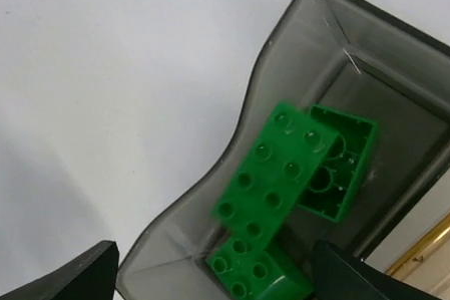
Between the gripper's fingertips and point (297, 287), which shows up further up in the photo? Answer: In the photo, the gripper's fingertips appear further up.
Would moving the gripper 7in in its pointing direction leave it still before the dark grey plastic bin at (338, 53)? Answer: No.
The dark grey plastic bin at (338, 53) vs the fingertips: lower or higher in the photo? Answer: In the photo, the dark grey plastic bin at (338, 53) appears higher than the fingertips.
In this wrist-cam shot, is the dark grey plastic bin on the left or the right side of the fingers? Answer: Right for the dark grey plastic bin.
